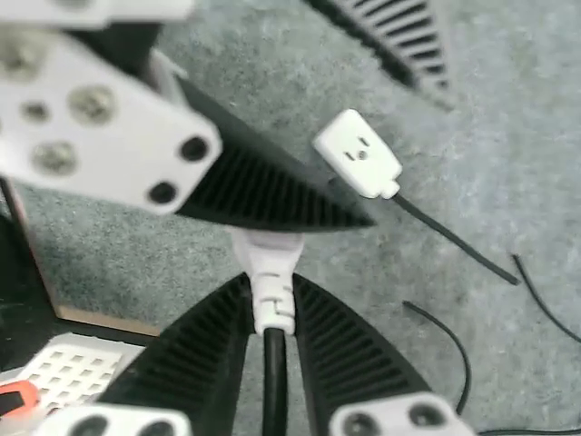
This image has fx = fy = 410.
Which sits closer to the camera, pixel [204, 314] or the tan strip at [100, 319], in this frame?
Answer: pixel [204, 314]
how far is it the tan strip at [100, 319] to pixel [556, 164]
Report lengths in cm.
Answer: 33.4
Compute the depth of pixel [425, 137] in camera coordinates. Report lengths in cm.
Answer: 27.7
Tell me how far into the scene pixel [556, 164] sits, measured from the camera. Report lengths in cm.
Answer: 30.7
